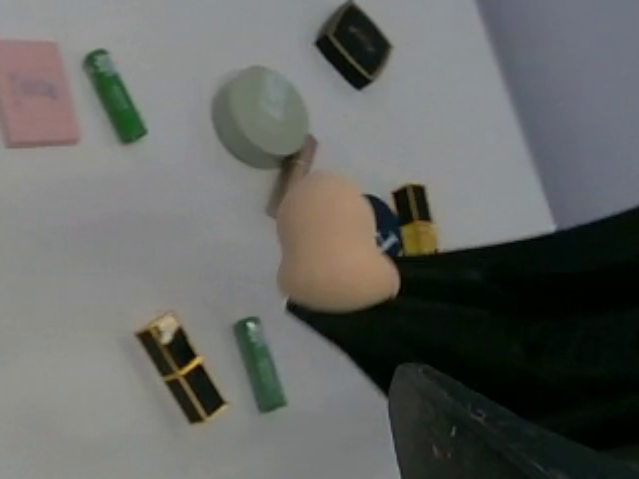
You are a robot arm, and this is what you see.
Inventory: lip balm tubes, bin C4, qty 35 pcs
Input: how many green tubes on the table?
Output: There are two green tubes.
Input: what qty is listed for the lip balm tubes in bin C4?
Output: The listed quantity is 35 pcs.
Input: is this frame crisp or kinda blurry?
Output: It's somewhat blurry, with soft edges and little fine detail.
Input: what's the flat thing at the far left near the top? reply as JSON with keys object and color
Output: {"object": "flat square case", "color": "pink"}
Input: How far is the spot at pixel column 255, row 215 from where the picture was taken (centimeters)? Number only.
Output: 60.8
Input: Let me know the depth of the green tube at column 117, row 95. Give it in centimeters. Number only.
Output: 54.0
